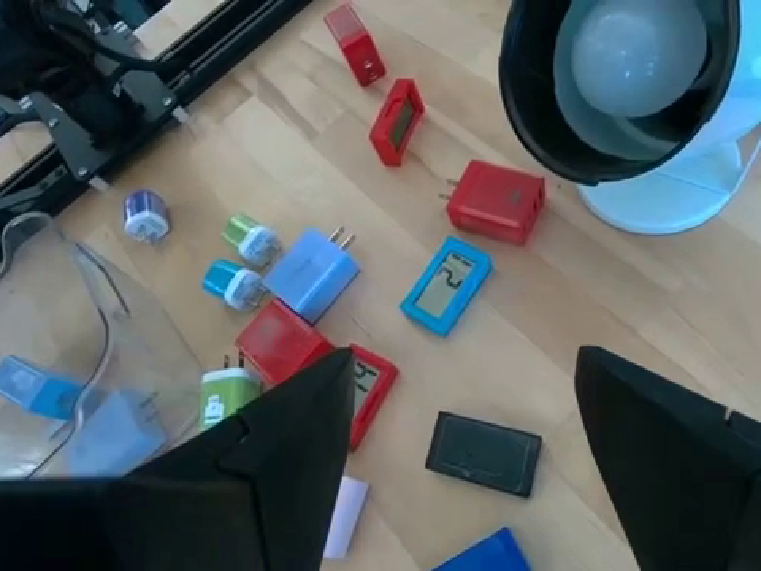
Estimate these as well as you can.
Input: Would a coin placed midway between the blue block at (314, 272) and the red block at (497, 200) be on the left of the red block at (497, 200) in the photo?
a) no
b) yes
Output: b) yes
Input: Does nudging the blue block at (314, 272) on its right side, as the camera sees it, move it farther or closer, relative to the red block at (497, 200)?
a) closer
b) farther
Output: b) farther
